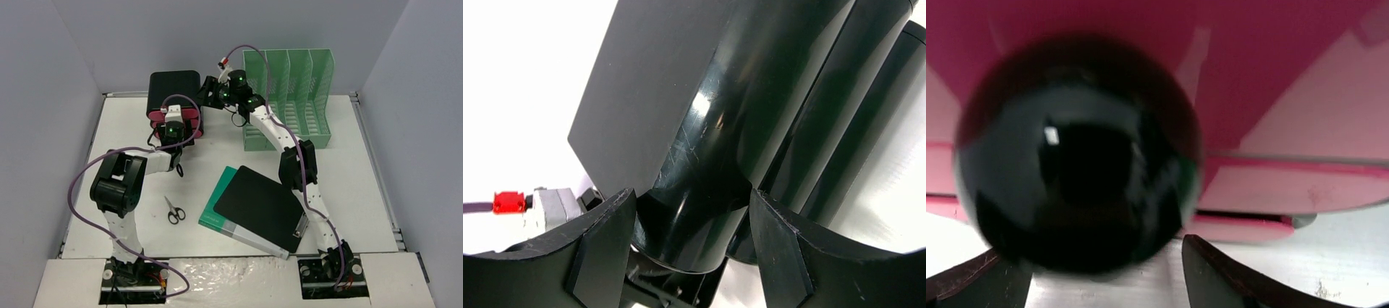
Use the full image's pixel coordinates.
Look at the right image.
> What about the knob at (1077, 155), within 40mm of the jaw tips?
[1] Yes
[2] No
[2]
